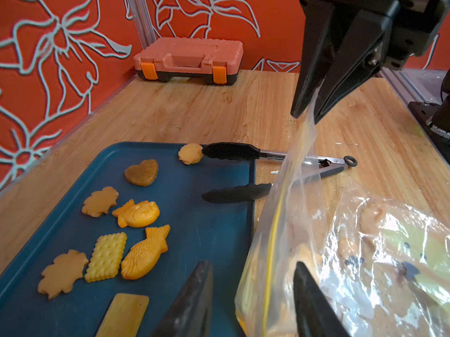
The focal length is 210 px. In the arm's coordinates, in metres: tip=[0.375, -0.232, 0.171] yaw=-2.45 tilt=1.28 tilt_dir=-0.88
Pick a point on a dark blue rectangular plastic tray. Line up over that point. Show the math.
Dark blue rectangular plastic tray: at (15, 316)
Going straight down, the gripper lands at: (257, 331)
Offset right in the picture ≈ -0.241 m
Offset up in the picture ≈ 0.013 m
Picture right, in the arm's axes = (cos(yaw), sin(yaw)) = (cos(-2.45), sin(-2.45)) = (-0.770, -0.638)
Picture up, in the arm's axes = (-sin(yaw), cos(yaw)) = (0.638, -0.770)
Move = offset right × picture right + offset up × picture up = -0.241 × (-0.770, -0.638) + 0.013 × (0.638, -0.770) = (0.194, 0.144) m
New position = tip + move = (0.375, -0.232) + (0.194, 0.144) = (0.569, -0.088) m
Distance to move = √(0.194² + 0.144²) = 0.242 m
Already lined up (within 0.02 m)? 0.242 ≥ 0.02, so no
